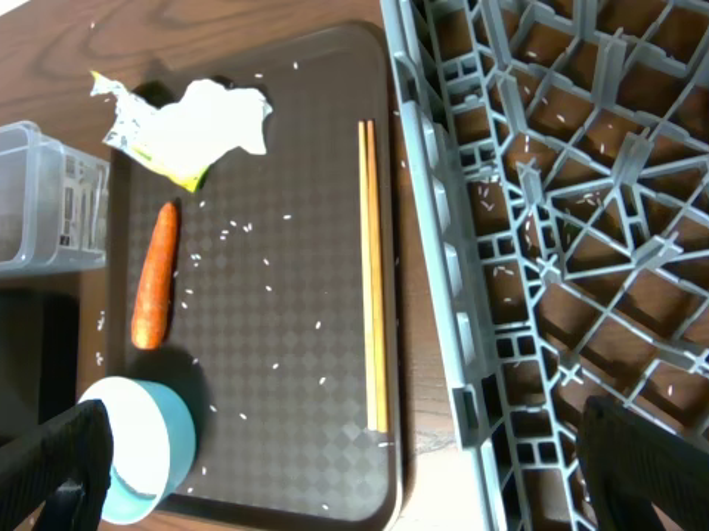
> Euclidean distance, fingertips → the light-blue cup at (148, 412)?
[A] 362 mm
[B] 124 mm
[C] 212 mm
[A]
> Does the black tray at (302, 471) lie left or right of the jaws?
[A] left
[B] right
[A]
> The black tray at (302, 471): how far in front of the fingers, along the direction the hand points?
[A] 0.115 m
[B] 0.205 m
[B]
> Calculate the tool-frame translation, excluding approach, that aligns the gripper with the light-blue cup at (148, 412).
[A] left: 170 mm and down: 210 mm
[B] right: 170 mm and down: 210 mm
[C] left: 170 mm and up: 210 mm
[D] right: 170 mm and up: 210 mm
[A]
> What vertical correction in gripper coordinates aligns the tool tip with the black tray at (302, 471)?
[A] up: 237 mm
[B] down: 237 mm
[B]
